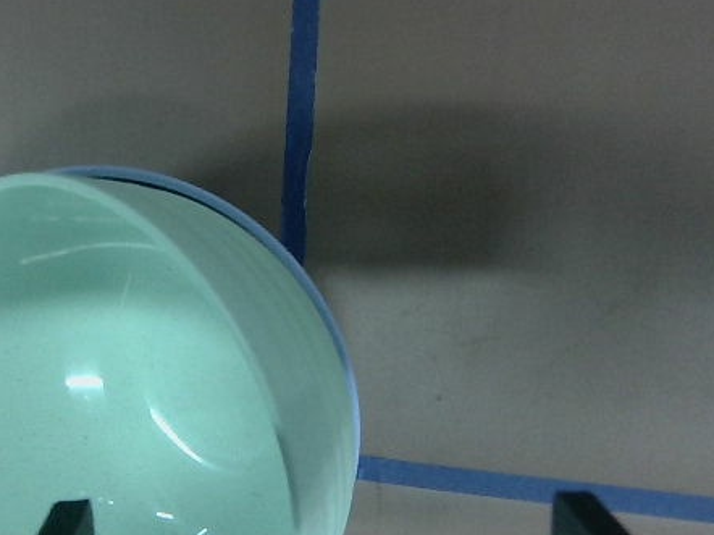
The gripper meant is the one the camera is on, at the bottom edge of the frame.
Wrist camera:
Q1. on the wrist cam picture how far up or down is the green bowl near x=117, y=349 from where the fingers aim
Measure in m.
A1. up: 0.003 meters

Q2. Given the gripper's current pointing direction, how far ahead of the fingertips is the green bowl near x=117, y=349? Measure in m.
A2. ~0.126 meters

Q3. Tell me which way, left or right, the TCP should go for the green bowl near x=117, y=349.
A3. left

